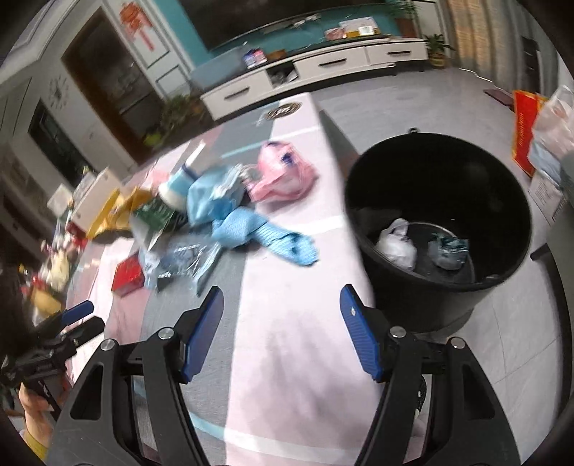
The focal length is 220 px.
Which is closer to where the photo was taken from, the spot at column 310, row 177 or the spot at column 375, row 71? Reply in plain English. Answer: Of the spot at column 310, row 177 and the spot at column 375, row 71, the one in front from the camera's view is the spot at column 310, row 177.
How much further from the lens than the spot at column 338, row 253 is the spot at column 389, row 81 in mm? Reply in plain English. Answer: The range offset of the spot at column 389, row 81 beyond the spot at column 338, row 253 is 1125 millimetres.
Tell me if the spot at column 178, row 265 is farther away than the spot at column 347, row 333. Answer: yes
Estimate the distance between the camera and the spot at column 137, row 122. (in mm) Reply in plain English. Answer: The z-distance from the camera to the spot at column 137, row 122 is 2502 millimetres.
